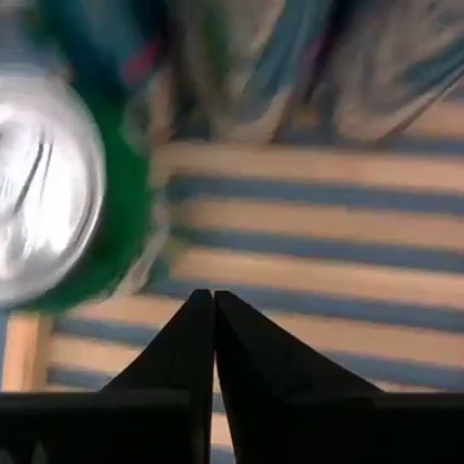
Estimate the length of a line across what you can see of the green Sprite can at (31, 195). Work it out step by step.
True size ≈ 5.5 cm
Endpoints: (24, 307), (40, 70)
Size in the image = √((40 - 24)² + (307 - 70)²) = 238 px
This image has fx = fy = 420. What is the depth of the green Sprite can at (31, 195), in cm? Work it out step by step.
Distance = focal length · true size / size in the image = 420 · 5.5 / 238 = 9.7 cm
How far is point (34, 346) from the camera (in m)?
0.215
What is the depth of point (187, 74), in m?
0.162
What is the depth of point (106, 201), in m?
0.098
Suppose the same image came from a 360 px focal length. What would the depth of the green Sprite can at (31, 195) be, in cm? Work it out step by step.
Distance = focal length · true size / size in the image = 360 · 5.5 / 238 = 8.3 cm
